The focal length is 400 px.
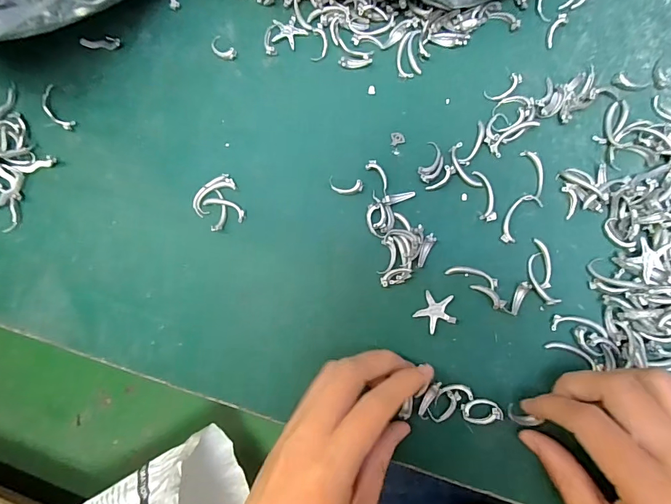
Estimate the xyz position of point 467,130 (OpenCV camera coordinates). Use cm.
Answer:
(8.2, -7.5, 25.1)

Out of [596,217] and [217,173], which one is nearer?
[596,217]

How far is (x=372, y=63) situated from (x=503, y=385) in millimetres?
216

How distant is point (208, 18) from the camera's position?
284mm

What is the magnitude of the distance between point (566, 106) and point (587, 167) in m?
0.04

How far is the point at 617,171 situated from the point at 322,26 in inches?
8.11

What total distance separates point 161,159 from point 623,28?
30.8cm

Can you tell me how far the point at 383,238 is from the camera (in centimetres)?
25.0

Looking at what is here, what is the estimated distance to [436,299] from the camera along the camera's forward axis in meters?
0.24

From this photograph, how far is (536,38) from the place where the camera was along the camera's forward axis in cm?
25.4

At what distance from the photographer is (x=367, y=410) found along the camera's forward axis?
192 mm

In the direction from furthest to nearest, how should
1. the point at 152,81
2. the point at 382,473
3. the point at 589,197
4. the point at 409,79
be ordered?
the point at 152,81 > the point at 409,79 > the point at 589,197 > the point at 382,473

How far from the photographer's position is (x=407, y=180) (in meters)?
0.25

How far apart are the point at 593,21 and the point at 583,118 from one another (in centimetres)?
6.3

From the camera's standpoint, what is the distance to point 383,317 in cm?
24.7

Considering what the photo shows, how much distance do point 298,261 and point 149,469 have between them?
2.555ft

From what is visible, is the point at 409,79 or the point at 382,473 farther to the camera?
the point at 409,79

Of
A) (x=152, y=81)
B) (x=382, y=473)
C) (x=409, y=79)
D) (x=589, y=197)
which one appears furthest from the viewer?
(x=152, y=81)

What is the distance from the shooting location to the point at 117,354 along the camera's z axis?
0.27 metres

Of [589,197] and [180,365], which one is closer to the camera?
[589,197]

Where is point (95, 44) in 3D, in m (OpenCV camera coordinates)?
(-0.171, -0.148, 0.288)

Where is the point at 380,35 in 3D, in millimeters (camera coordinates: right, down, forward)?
(29, -142, 264)

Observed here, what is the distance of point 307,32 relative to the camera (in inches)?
10.66
